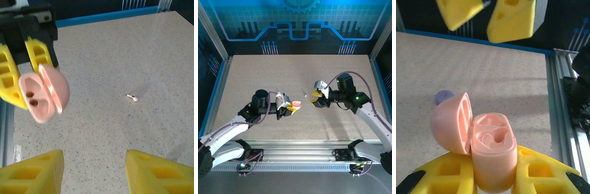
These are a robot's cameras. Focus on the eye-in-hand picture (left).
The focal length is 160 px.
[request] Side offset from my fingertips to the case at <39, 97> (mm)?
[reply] 49 millimetres to the left
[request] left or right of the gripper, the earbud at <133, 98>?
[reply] right
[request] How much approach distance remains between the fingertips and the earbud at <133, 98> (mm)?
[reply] 305 millimetres
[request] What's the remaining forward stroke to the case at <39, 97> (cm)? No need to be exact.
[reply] 6 centimetres
